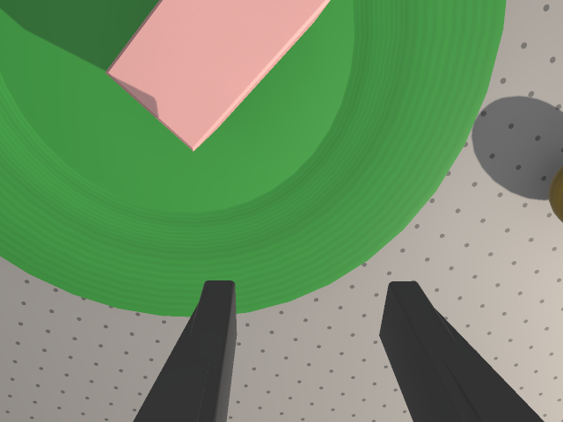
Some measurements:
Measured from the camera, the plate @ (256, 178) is 165 mm away.
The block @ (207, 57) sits 99 mm from the camera.
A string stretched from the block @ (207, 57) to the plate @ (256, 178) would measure 72 mm.
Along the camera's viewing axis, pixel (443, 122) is 147 mm out.
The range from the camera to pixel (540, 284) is 195 mm.
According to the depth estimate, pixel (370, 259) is 187 mm from the camera.
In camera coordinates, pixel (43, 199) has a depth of 161 mm.
